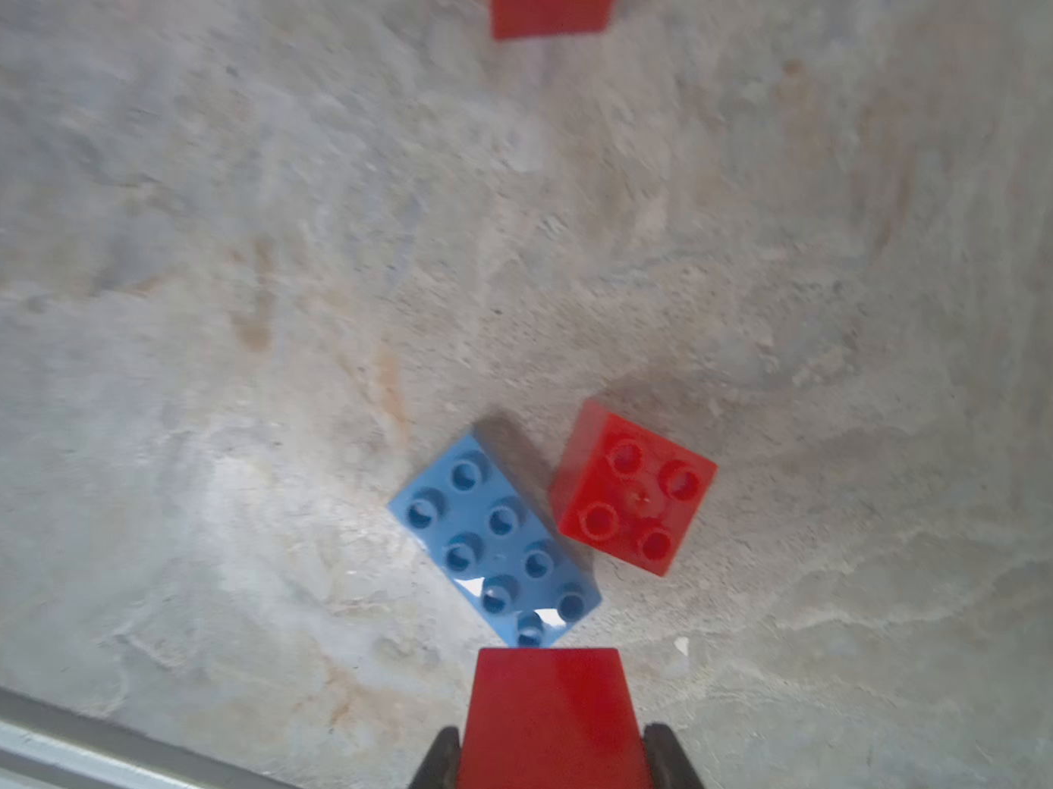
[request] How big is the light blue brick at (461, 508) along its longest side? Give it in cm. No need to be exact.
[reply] 6
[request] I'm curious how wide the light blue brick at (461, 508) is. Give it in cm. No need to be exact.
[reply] 3
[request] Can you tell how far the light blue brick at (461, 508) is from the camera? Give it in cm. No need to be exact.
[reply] 15
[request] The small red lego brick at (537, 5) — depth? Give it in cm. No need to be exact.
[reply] 13
